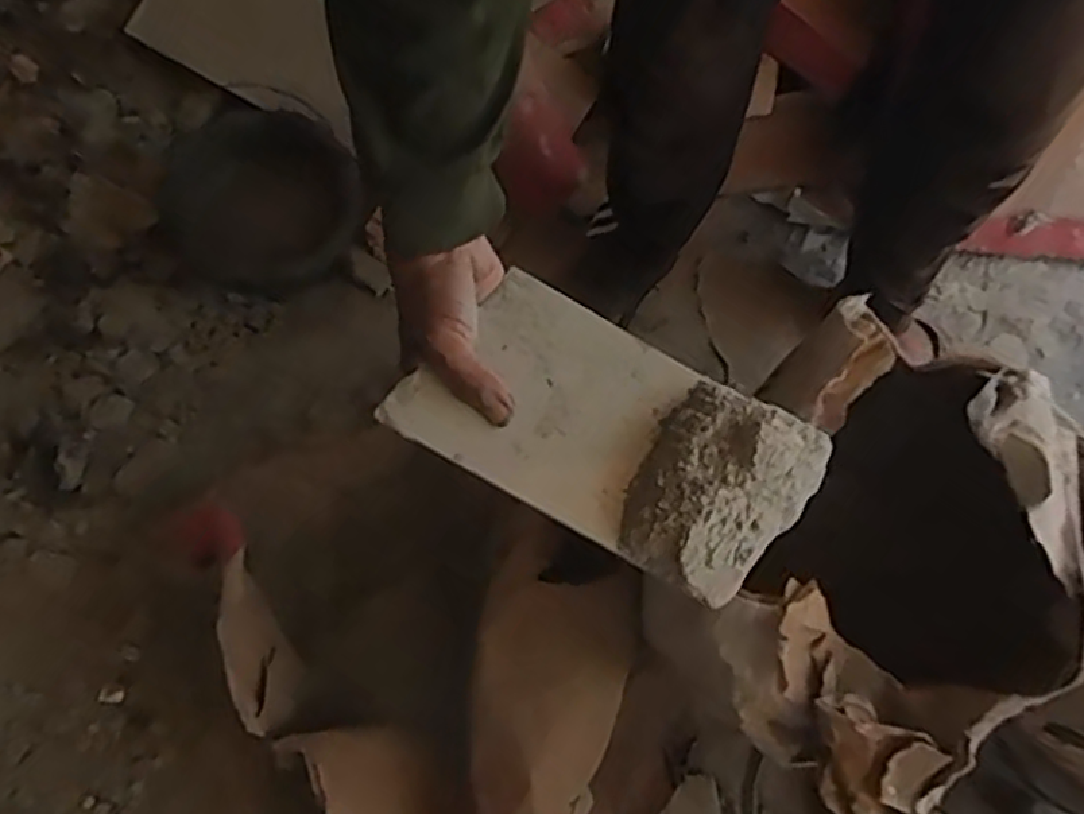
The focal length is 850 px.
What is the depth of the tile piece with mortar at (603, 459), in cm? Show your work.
Edge pixels: (416, 371), (760, 556)
Physical size ≈ 22.8 cm
Apparent size = √((760 − 416)² + (556 − 371)²) = 391 px
Depth = focal length × physical size ÷ apparent size = 850 × 22.8 ÷ 391 = 49.6 cm
